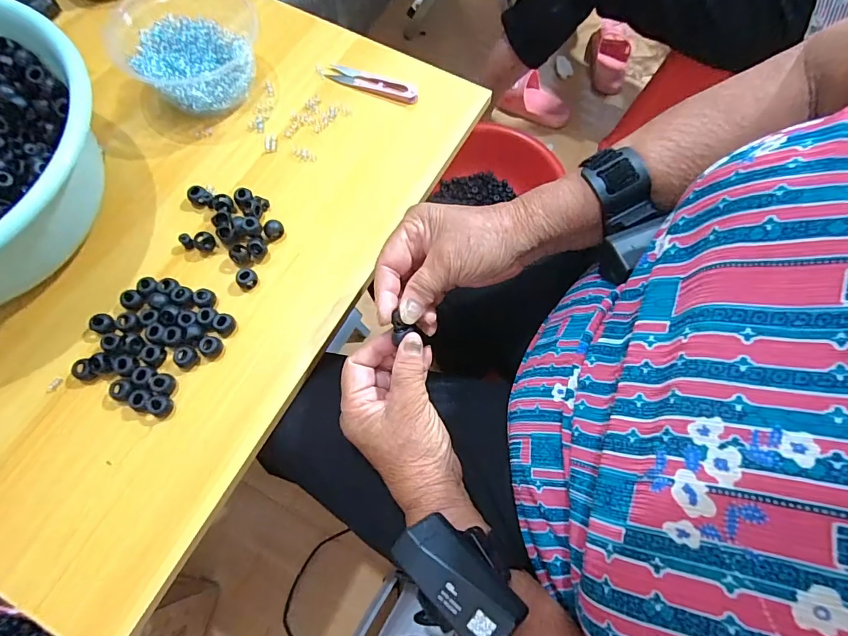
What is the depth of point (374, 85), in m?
0.454
